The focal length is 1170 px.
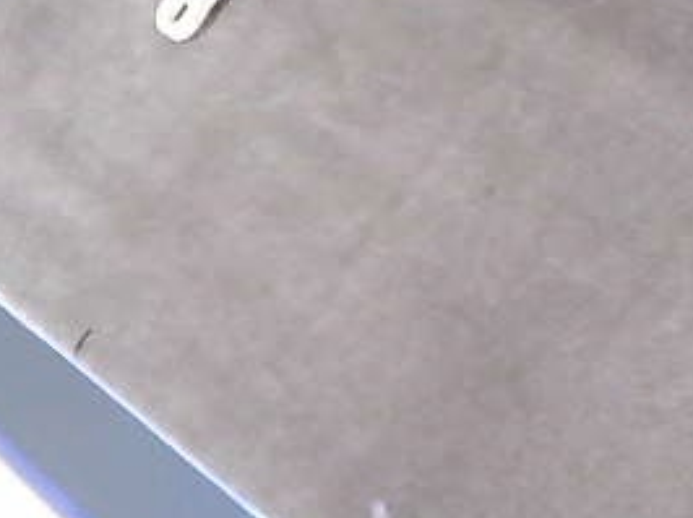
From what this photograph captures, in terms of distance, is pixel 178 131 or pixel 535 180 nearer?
pixel 535 180

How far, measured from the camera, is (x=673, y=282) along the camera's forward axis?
323 mm

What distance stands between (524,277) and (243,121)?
0.407ft

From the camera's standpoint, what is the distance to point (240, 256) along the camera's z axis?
39.2 cm

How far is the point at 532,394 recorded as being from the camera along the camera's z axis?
32.9cm

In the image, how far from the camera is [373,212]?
375 mm

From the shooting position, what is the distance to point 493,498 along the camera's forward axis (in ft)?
1.060

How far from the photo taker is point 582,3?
368 mm

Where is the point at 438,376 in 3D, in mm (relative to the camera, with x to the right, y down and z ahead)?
(27, 35, 344)

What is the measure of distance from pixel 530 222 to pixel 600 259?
0.025 metres

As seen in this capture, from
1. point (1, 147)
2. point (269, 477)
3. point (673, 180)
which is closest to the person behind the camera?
point (673, 180)

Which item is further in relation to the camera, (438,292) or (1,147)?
(1,147)

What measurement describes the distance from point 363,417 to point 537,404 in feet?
0.179

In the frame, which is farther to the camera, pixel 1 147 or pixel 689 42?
pixel 1 147

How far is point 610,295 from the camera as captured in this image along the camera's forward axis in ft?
1.081

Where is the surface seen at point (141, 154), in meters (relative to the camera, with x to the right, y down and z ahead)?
(-0.073, -0.037, 0.428)

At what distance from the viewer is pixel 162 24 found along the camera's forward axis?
1.461ft

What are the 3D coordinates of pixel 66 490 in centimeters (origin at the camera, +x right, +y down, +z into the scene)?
(-9.7, 8.1, 40.7)

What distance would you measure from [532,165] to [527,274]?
35 mm

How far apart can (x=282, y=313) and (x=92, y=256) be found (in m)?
0.084

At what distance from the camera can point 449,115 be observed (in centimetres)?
37.6

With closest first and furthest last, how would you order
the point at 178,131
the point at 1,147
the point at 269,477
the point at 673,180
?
the point at 673,180
the point at 269,477
the point at 178,131
the point at 1,147

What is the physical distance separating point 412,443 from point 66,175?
0.591 ft
